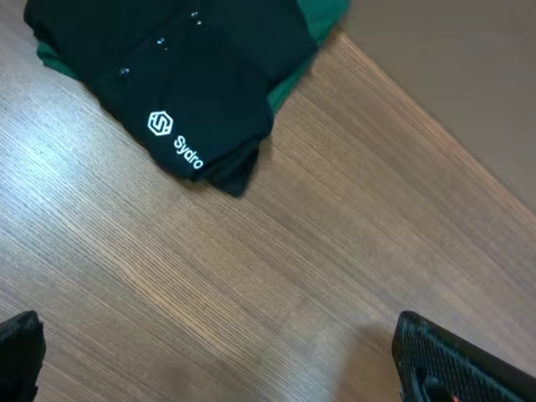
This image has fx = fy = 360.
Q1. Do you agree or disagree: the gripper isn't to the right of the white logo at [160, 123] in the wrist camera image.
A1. Disagree

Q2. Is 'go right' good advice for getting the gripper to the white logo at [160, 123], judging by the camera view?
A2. No

